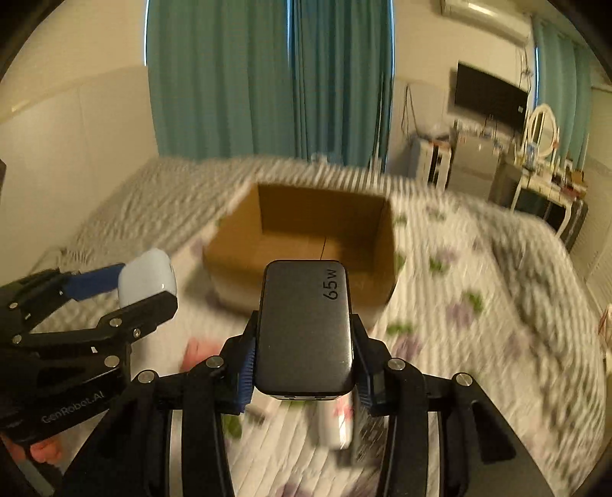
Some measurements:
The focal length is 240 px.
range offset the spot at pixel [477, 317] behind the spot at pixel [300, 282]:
5.8 inches
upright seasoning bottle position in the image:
No upright seasoning bottle in this image
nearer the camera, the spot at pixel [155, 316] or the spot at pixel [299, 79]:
The spot at pixel [155, 316]
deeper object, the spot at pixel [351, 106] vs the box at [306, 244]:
The spot at pixel [351, 106]
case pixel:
[147, 277]
